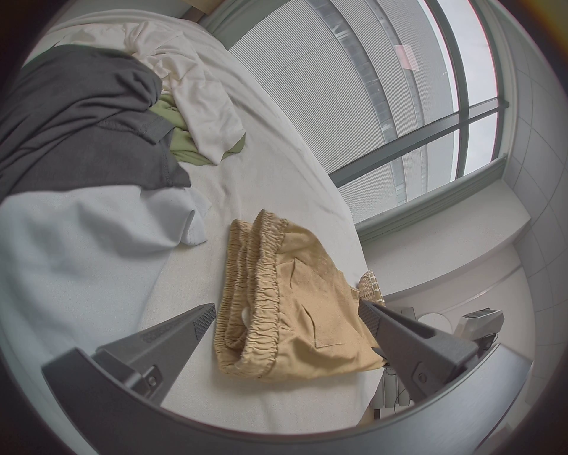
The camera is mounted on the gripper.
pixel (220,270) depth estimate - 5.7 inches.
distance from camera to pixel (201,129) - 6.3 inches.
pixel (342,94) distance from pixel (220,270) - 51.7 inches.
